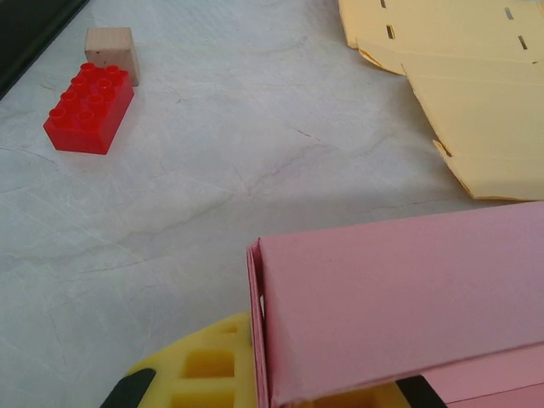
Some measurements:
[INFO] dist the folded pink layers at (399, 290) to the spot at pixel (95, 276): 148mm
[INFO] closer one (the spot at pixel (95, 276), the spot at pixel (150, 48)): the spot at pixel (95, 276)
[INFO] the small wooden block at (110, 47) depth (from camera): 226mm
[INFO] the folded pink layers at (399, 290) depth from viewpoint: 65mm
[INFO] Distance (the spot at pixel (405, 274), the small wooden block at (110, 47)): 241mm
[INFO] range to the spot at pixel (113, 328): 149mm
